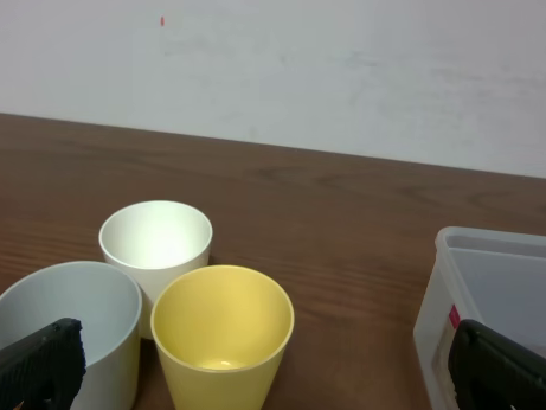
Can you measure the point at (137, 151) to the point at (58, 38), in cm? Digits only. 19.6
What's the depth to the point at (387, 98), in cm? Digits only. 54.6
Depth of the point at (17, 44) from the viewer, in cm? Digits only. 54.3
